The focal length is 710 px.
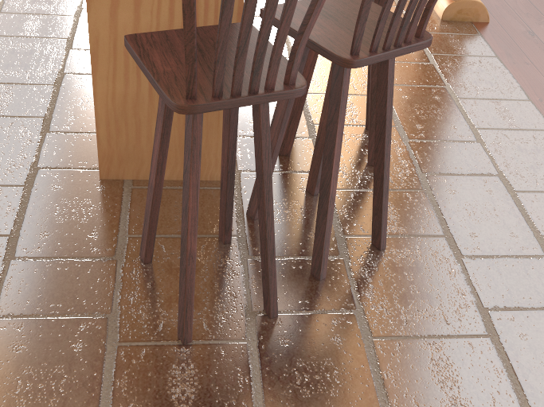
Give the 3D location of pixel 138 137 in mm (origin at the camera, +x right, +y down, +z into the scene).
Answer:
(-522, -259, 2769)

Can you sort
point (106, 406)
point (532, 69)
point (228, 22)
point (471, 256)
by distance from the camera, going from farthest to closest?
1. point (532, 69)
2. point (471, 256)
3. point (106, 406)
4. point (228, 22)

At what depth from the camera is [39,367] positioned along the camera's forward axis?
211 cm

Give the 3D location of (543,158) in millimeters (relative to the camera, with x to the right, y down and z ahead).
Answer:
(1279, -212, 3299)

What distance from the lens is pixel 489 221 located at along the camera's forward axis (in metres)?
2.88

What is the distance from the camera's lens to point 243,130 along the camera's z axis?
3.26 m

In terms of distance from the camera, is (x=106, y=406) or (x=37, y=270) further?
(x=37, y=270)

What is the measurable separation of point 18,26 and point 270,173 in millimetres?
2473

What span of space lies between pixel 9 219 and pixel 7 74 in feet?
3.74

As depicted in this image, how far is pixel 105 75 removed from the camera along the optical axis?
2592 mm

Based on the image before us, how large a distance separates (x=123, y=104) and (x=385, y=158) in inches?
39.7

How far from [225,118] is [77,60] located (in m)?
1.74

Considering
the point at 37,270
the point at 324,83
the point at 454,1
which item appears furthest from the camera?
the point at 454,1

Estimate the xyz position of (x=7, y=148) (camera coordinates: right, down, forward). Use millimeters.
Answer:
(-1107, -232, 2986)

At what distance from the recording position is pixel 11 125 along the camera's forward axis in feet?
10.3

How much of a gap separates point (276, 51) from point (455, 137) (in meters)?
1.86

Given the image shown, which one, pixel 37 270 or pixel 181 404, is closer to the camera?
pixel 181 404

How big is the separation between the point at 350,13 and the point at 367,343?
1068mm

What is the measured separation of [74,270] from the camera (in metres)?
2.45

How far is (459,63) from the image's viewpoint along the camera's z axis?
13.3 ft

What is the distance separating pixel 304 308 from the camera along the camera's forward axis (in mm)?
2395

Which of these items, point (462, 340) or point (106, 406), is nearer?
point (106, 406)

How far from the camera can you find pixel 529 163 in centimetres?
326
